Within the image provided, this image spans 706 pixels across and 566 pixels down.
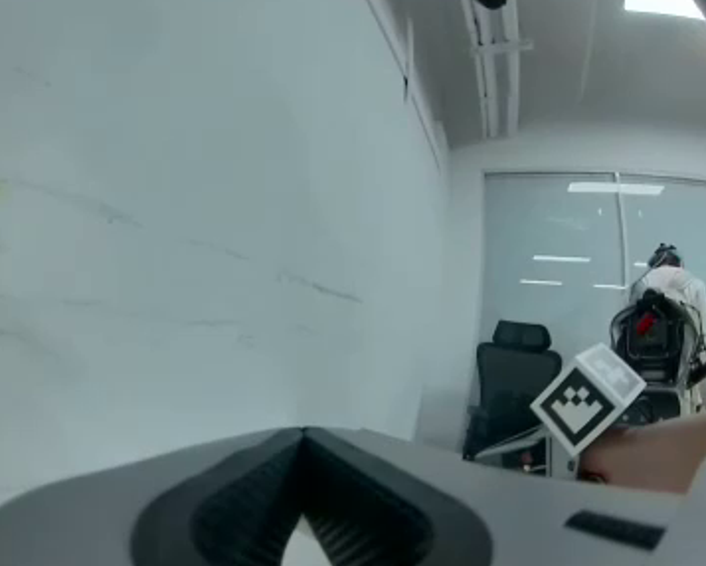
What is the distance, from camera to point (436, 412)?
2110mm

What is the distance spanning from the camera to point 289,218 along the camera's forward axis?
55.2 centimetres

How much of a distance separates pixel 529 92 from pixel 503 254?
4.880 feet

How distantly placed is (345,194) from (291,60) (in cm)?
34.3

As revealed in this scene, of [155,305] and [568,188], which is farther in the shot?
[568,188]

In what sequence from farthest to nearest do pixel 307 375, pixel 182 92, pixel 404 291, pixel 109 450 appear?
pixel 404 291
pixel 307 375
pixel 182 92
pixel 109 450

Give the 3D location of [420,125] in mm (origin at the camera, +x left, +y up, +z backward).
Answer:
(-384, 849, -1526)

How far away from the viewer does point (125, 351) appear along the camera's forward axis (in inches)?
10.87

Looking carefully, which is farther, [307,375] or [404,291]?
[404,291]

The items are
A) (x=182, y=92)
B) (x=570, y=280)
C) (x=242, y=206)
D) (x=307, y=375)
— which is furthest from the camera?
(x=570, y=280)

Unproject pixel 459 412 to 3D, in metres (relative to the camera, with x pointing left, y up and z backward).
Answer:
(-0.795, -0.932, -2.066)

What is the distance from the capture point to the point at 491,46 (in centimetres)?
145.6

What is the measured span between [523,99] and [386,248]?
2.38 metres

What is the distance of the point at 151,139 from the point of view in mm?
285

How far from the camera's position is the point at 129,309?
28.0cm

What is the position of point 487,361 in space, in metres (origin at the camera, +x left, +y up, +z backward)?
(-0.835, -0.474, -1.779)

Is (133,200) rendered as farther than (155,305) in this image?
No

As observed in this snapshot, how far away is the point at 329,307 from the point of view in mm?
717

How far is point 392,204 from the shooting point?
111.8 centimetres

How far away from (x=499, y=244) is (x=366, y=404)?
1.83 m

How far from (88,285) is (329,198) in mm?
537

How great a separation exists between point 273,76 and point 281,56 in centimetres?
6.2

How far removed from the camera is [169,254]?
0.33 m
